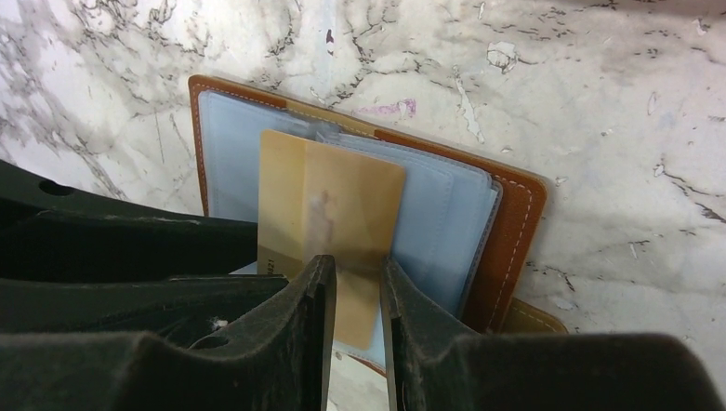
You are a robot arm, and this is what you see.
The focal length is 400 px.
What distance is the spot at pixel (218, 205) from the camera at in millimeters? 191
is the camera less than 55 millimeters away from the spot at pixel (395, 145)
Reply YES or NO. NO
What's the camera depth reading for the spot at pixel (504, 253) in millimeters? 123
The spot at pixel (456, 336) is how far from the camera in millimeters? 76
